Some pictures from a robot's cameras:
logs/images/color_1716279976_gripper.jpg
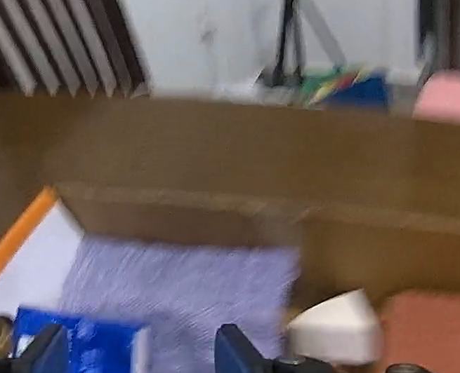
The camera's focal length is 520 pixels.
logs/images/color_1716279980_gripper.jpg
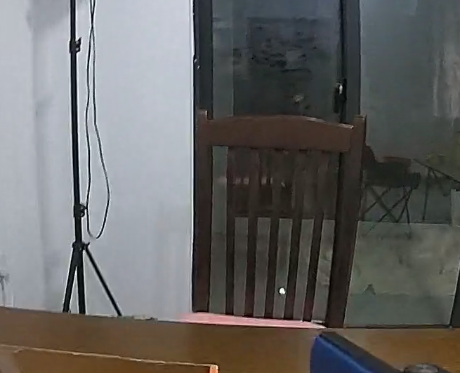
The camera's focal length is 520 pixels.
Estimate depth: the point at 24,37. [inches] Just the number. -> 68
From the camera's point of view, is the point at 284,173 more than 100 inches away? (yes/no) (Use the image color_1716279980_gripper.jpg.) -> No
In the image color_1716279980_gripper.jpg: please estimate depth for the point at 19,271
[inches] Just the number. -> 69
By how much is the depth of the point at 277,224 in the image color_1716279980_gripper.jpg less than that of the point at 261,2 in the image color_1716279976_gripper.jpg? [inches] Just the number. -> 16
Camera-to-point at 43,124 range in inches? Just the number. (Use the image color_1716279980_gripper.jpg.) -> 73
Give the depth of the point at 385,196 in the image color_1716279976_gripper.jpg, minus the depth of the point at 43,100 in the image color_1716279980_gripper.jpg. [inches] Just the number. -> -59
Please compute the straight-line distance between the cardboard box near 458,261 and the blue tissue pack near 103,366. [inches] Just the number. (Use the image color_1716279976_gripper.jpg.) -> 7
